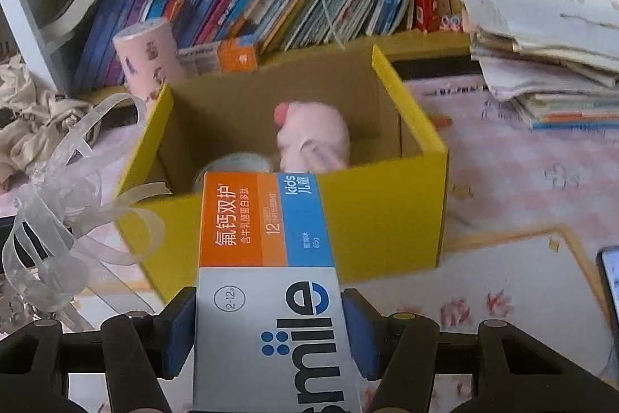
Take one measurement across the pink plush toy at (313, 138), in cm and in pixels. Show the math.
True size ≈ 7.1 cm
Edge pixels: (277, 138), (348, 138)
Size in the image = 348 - 277 = 71 px
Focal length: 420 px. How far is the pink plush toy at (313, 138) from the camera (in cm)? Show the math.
Depth = focal length · true size / size in the image = 420 · 7.1 / 71 = 42.0 cm
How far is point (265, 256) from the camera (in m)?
0.141
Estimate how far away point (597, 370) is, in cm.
22.1
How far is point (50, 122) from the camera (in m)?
0.615
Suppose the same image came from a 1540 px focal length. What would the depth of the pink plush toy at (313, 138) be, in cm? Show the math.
Depth = focal length · true size / size in the image = 1540 · 7.1 / 71 = 154.0 cm
